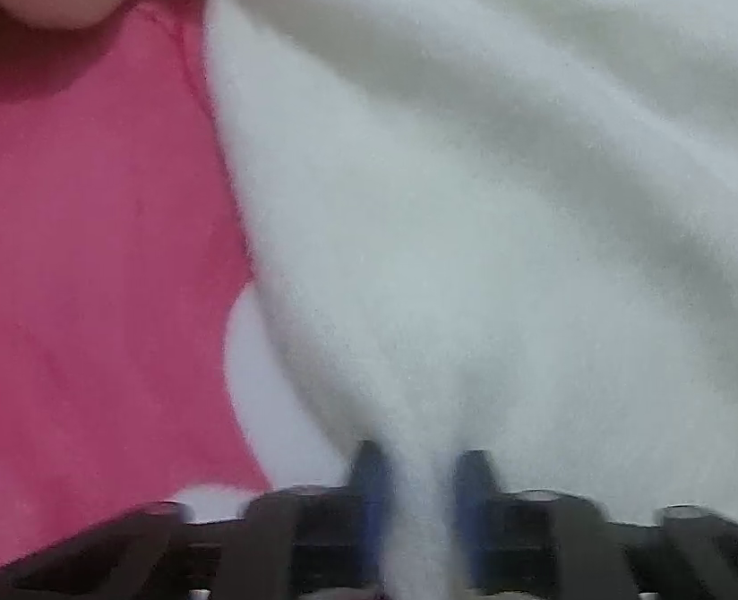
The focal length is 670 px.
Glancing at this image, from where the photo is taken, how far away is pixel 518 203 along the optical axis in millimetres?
183

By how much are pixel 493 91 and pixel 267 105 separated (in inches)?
2.78

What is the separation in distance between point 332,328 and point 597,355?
0.066 metres

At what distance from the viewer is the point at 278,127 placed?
20.1 centimetres

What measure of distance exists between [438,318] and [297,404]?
0.042m

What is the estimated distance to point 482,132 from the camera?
7.48 inches

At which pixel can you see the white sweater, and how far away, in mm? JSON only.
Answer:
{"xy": [602, 124], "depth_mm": 177}

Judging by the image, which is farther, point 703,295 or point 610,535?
point 703,295

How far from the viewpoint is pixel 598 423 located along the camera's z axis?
0.154 m

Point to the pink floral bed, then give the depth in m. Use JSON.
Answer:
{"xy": [64, 276], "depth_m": 0.201}

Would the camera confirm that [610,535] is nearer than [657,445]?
Yes

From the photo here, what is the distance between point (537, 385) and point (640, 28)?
0.134 meters

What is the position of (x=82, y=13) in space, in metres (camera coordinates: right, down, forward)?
(-0.123, -0.120, 0.247)

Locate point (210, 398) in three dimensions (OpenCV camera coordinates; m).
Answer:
(-0.044, 0.027, 0.182)

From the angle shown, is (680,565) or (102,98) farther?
(102,98)

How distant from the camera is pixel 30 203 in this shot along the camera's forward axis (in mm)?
215

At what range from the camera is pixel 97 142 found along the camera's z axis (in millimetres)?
232

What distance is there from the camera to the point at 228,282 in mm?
202

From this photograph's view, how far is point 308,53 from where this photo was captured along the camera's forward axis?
21.3 cm
